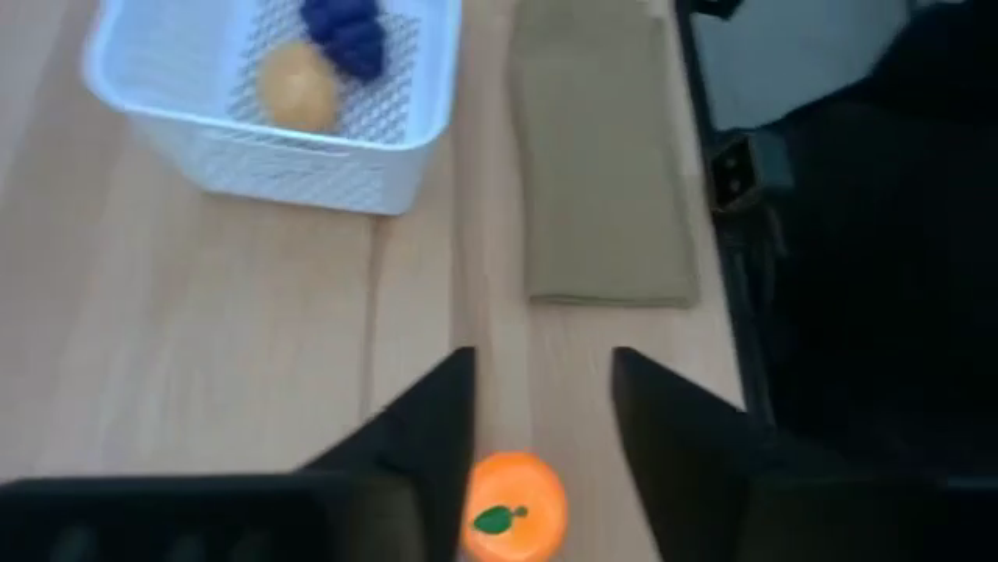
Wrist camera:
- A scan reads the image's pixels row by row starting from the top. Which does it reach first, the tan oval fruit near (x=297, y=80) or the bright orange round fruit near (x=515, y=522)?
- The tan oval fruit
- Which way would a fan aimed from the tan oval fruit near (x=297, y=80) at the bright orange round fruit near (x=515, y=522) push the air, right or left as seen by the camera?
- Right
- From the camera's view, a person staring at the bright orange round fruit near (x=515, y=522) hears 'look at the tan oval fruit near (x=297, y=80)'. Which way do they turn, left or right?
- Left
